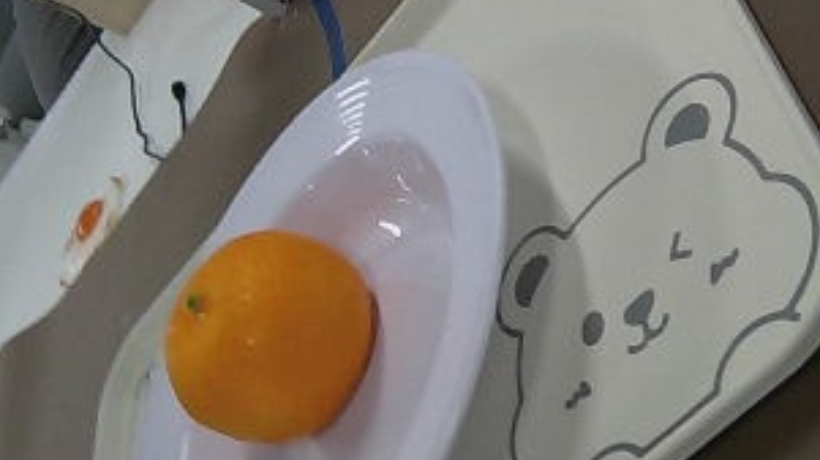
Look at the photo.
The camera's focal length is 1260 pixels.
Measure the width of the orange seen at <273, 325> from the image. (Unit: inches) 2.8 in
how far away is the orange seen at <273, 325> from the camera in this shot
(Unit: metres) 0.426 m
